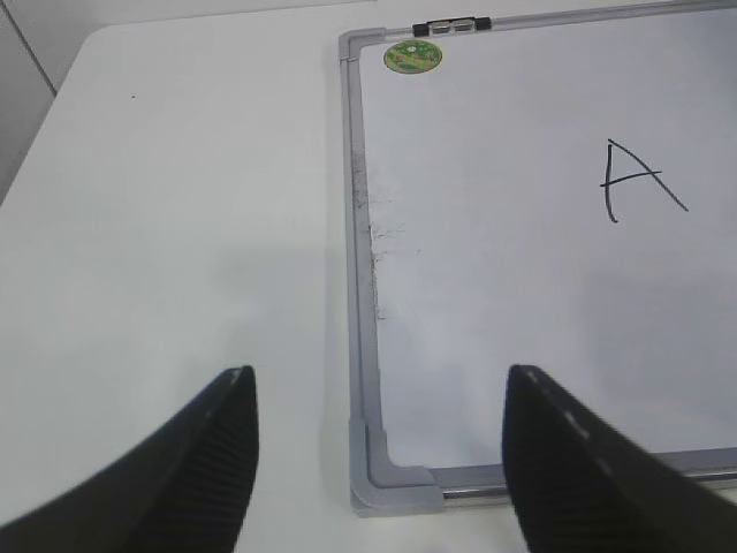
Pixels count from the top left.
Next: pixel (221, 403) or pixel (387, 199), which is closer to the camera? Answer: Pixel (221, 403).
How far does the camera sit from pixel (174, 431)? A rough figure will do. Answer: 9 cm.
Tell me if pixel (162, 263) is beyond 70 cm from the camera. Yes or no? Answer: No.
